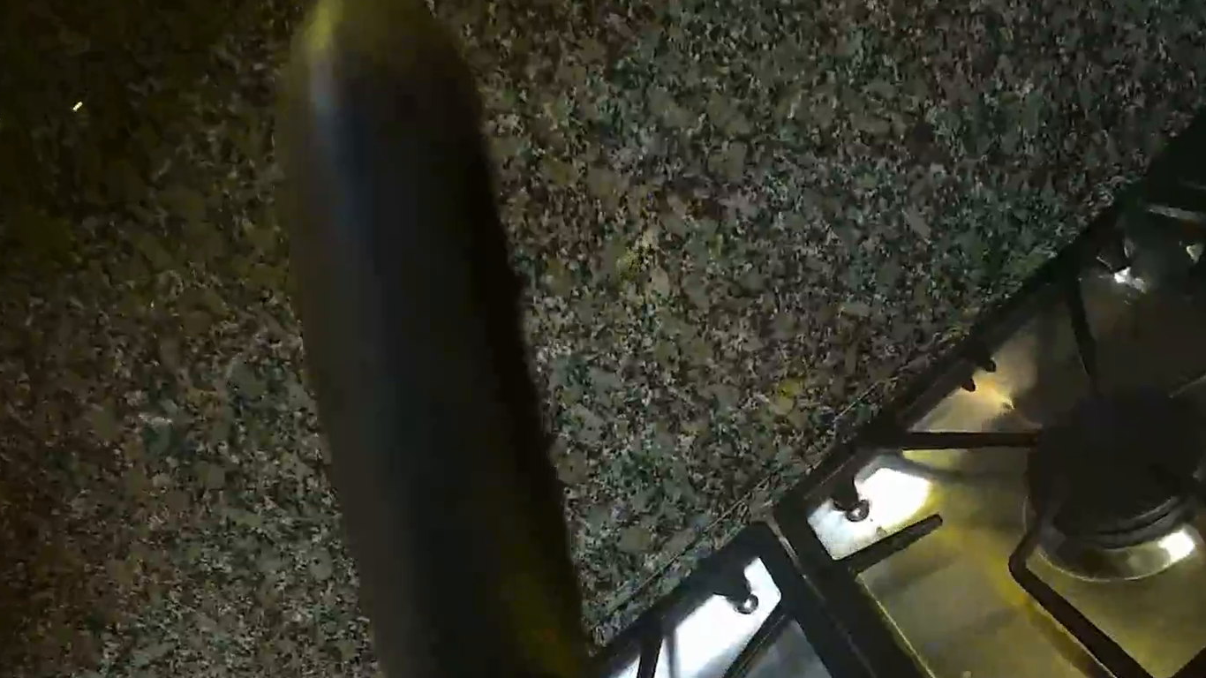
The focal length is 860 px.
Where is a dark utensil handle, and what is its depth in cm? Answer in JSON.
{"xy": [407, 291], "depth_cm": 7.7}
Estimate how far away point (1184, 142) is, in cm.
43.1
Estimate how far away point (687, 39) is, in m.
0.447
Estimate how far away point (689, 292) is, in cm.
50.8
